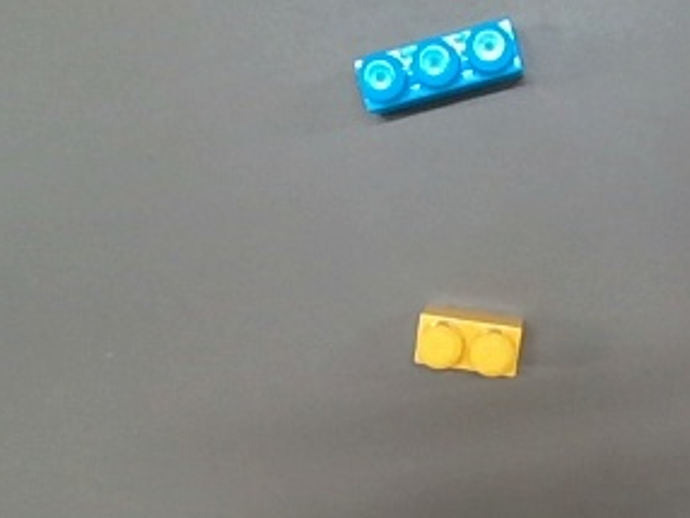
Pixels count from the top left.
**How far from the camera would you say the surface at <382, 152> is (inches)?**
23.3

**How far from the camera would you say the surface at <206, 32> is (inches)?**
23.8

**how far away is the surface at <18, 83> from the yellow block seen at <469, 345>
[inches]**
12.9

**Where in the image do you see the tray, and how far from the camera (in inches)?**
Tray not visible.

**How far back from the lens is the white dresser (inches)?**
Can't see any white dresser.

